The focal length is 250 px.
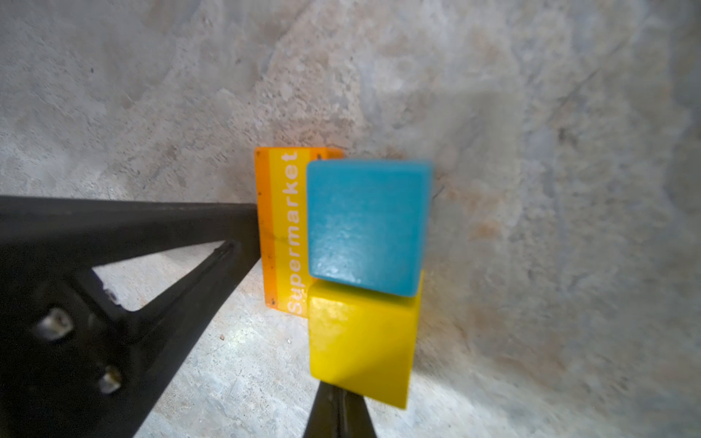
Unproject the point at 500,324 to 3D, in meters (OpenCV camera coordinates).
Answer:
(0.054, 0.027, 0.081)

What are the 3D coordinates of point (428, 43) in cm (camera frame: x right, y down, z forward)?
(2.6, -5.1, 6.9)

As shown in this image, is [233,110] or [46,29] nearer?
[233,110]

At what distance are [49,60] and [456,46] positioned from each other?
0.679 feet

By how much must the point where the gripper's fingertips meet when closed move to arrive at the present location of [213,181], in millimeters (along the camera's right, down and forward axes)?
(-56, -74, 19)

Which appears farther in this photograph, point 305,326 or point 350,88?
point 305,326

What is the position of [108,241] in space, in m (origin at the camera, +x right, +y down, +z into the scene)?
(-0.059, 0.001, 0.063)

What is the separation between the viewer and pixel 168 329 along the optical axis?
79mm

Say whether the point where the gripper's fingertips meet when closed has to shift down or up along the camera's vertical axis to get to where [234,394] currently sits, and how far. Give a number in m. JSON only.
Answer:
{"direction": "down", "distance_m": 0.039}

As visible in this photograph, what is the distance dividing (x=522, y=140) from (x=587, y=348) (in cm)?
6.1

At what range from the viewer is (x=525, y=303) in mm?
77

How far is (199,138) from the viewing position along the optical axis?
110 mm

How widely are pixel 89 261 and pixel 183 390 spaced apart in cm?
15.6

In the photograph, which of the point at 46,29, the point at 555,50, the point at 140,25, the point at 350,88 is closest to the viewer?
the point at 555,50

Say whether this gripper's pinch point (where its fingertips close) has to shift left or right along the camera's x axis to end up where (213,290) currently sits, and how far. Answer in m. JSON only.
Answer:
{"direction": "left", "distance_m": 0.043}

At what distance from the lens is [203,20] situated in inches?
3.72

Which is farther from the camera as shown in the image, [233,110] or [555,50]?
[233,110]

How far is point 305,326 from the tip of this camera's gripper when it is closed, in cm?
2.7

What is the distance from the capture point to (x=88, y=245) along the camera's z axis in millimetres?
60

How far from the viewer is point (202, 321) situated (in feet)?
0.280

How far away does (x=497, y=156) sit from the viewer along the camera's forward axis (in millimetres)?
70

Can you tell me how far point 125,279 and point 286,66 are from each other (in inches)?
6.62

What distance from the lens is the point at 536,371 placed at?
0.263 feet

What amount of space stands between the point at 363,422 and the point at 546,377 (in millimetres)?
63

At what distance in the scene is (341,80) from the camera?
81 mm

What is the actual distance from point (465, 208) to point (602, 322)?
0.048 metres

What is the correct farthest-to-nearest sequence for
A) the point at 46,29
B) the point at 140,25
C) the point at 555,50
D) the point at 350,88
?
1. the point at 46,29
2. the point at 140,25
3. the point at 350,88
4. the point at 555,50
